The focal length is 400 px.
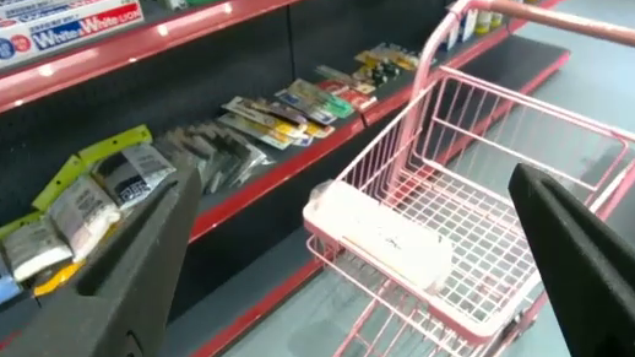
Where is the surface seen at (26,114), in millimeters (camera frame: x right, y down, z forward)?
(-586, -128, 816)

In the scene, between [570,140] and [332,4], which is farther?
[570,140]

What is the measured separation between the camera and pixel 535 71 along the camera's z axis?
1849 mm

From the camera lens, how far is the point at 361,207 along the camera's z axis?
575mm

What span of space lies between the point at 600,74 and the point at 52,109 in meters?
2.423

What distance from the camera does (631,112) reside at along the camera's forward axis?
1.898 meters

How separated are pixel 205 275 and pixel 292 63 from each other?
0.683 meters

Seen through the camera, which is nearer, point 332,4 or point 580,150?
point 332,4

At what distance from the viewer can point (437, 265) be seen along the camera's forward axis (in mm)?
502

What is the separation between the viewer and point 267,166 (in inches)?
39.08

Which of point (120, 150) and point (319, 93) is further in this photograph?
point (319, 93)

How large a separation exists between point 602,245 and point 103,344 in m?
0.105

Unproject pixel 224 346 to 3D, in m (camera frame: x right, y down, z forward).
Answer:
(-0.263, 0.475, 1.124)

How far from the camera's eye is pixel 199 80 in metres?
1.049

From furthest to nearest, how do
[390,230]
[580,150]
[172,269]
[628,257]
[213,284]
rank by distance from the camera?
[580,150] → [213,284] → [390,230] → [172,269] → [628,257]

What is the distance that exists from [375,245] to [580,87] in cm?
201.3

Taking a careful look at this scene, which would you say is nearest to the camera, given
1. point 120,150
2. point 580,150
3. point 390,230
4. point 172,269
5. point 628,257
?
point 628,257

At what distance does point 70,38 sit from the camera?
58.4 centimetres

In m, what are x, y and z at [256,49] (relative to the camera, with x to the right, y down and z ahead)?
(-0.169, -0.354, 1.125)

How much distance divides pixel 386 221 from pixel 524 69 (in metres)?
1.664

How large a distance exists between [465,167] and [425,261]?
49.07 inches

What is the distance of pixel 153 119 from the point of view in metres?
1.011

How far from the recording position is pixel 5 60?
0.542 meters
